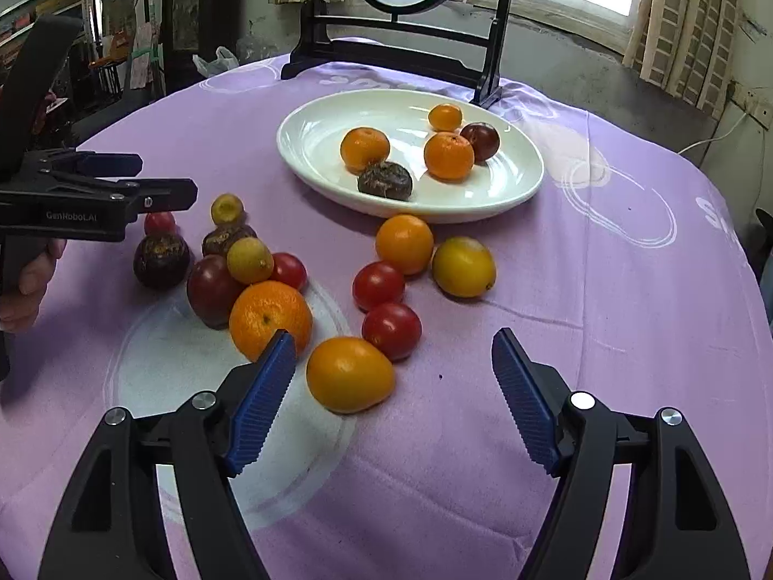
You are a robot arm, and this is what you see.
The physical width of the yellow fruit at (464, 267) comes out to 4 cm.
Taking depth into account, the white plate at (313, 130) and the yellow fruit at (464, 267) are 23 cm apart.
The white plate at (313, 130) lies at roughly 33 cm from the camera.
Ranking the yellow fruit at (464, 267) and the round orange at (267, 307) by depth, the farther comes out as the yellow fruit.
